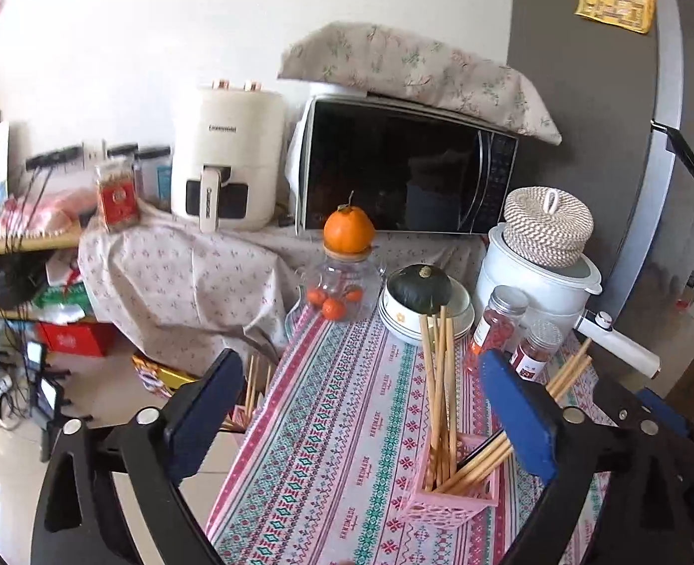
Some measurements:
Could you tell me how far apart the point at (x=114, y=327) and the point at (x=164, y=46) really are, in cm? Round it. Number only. 86
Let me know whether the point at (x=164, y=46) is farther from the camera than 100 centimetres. No.
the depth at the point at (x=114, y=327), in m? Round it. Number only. 0.79
